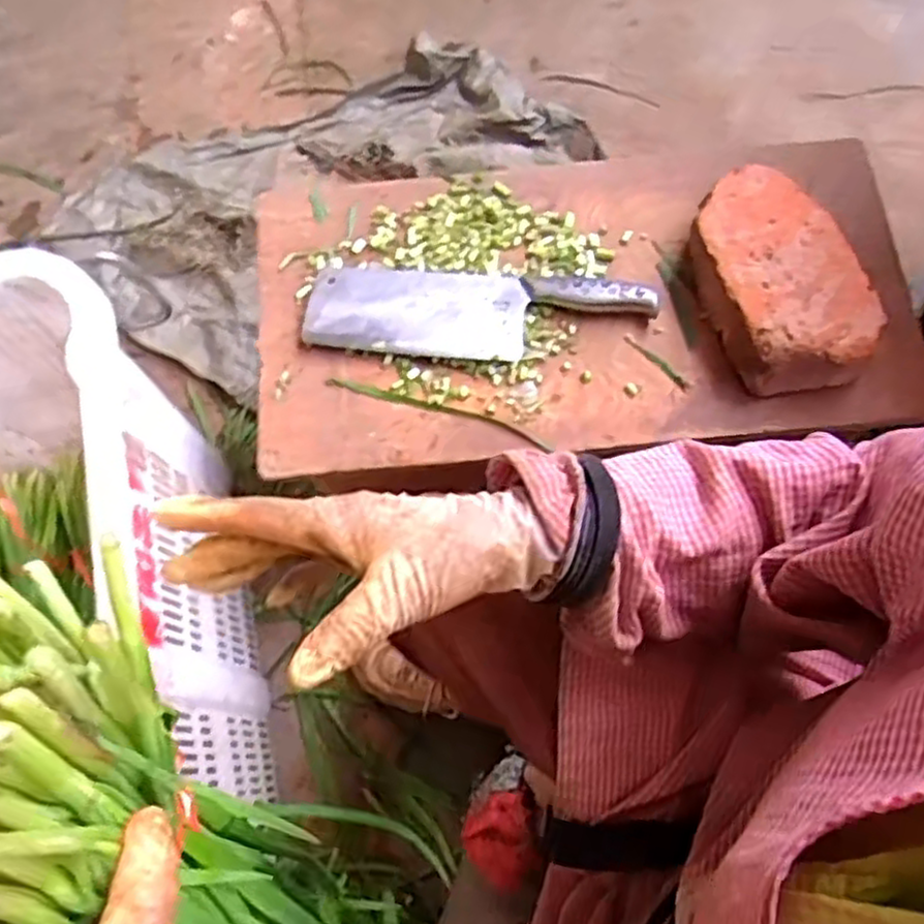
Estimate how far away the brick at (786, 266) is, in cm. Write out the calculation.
Endpoints: (728, 172), (836, 387)
Real span: about 20.5 cm
Span in pixels = sqrt((836 - 728)^2 + (387 - 172)^2) = 241 px
Focal length: about 760 px
Distance = focal length * real span / span in pixels = 760 * 20.5 / 241 = 64.6 cm
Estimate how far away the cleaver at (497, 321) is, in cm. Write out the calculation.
Endpoints: (307, 298), (657, 314)
Real span: about 30.9 cm
Span in pixels = sqrt((657 - 307)^2 + (314 - 298)^2) = 350 px
Distance = focal length * real span / span in pixels = 760 * 30.9 / 350 = 67.1 cm
